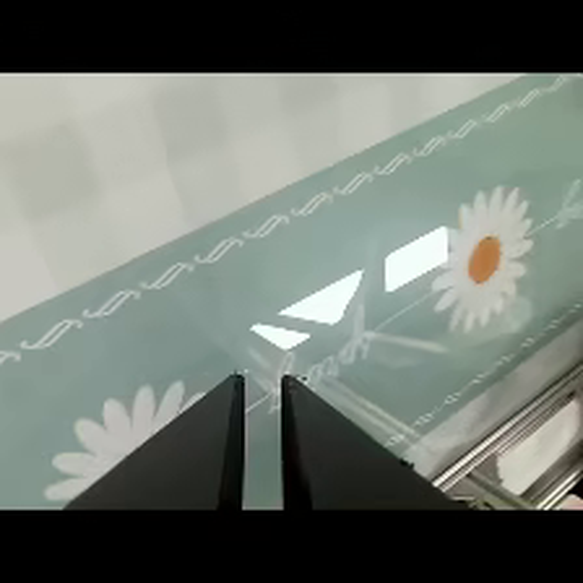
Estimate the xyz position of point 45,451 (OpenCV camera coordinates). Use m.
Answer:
(-0.125, 0.083, 0.345)

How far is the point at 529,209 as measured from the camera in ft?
1.736

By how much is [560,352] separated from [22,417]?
1.713ft

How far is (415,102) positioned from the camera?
16.53 inches

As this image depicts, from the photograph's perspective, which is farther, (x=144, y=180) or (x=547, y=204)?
(x=547, y=204)

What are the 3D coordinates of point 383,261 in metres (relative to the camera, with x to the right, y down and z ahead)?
(0.080, -0.029, 0.449)

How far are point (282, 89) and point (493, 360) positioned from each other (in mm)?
334

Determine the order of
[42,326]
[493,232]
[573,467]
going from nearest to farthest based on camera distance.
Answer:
[42,326] < [493,232] < [573,467]

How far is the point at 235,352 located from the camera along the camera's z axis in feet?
1.307

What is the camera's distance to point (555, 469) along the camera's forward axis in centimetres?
71.4

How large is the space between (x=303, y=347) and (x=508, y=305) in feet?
0.749

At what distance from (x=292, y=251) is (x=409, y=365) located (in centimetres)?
16.3

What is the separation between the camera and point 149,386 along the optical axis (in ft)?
1.213

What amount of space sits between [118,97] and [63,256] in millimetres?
84

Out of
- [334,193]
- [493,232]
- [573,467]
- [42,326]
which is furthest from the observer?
[573,467]

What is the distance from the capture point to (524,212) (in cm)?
52.6

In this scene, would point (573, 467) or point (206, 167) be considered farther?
point (573, 467)

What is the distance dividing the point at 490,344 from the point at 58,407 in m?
0.378

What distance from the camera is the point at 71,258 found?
322 mm

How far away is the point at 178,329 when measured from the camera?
1.211 ft

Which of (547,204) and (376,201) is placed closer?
(376,201)

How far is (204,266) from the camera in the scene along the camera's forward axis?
1.204ft

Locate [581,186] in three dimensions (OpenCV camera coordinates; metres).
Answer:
(0.279, -0.104, 0.564)
